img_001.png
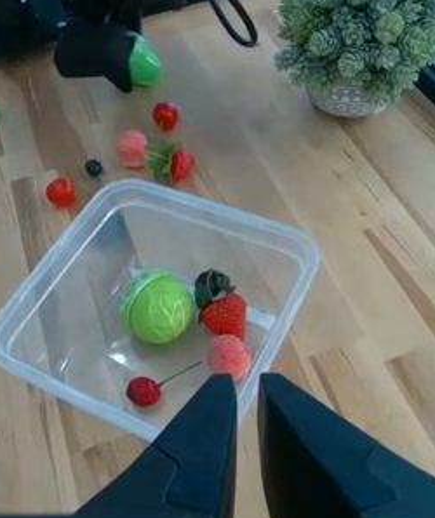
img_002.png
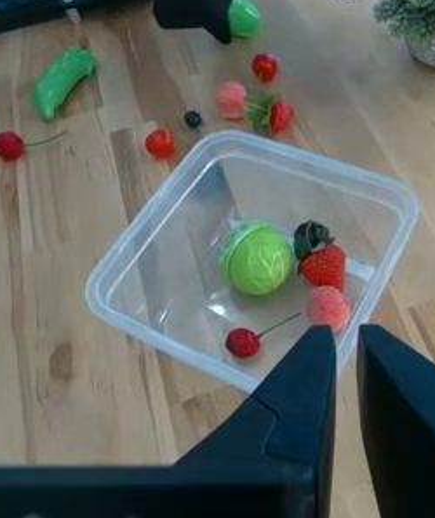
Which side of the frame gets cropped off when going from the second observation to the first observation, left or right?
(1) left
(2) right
1
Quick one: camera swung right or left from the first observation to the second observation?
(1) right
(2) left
2
